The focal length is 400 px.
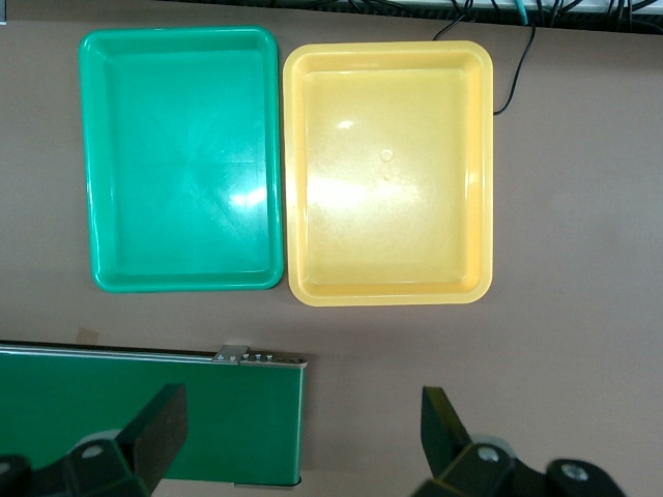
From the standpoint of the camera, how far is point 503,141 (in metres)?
0.537

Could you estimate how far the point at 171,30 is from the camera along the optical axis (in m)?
0.507

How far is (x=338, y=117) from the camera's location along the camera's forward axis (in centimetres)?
53.3

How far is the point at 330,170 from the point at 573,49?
0.363 meters

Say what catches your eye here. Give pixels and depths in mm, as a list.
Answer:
- dark-green conveyor belt (243, 425): 490 mm
- yellow tray (388, 171): 537 mm

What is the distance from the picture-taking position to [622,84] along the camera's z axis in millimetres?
533

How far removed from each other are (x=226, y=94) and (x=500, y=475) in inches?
21.34

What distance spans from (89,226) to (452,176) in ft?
1.591

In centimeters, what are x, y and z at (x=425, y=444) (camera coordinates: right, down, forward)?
(3.2, 6.9, 14.1)

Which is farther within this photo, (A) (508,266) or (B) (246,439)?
(A) (508,266)

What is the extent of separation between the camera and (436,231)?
21.34 inches

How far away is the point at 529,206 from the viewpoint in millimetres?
542

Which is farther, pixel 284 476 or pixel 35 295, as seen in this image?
pixel 35 295

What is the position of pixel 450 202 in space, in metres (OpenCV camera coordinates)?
(0.156, -0.064, 0.540)

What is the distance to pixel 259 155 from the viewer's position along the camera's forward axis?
53.7 centimetres

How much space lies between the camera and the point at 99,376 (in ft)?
1.591

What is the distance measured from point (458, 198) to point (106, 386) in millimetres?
508

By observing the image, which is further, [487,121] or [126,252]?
[126,252]
